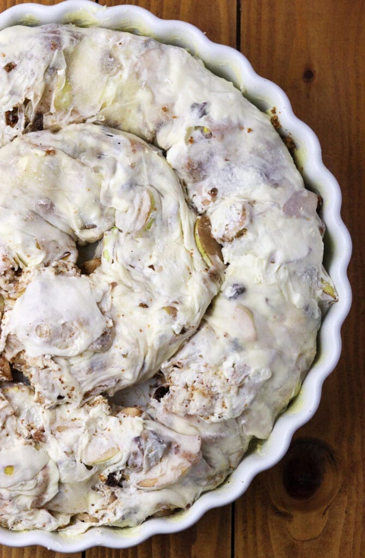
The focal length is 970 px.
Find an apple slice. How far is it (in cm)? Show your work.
Location: (208, 244)
Edge pixels: (198, 217), (218, 269)
Span in pixels = √((218 − 198)² + (269 − 217)²) = 56 px
Real span ≈ 3.1 cm
Depth = focal length × real span / span in pixels = 970 × 3.1 / 56 = 53.7 cm
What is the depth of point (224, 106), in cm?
54.5
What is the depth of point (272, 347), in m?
0.534
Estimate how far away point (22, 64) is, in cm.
54.1
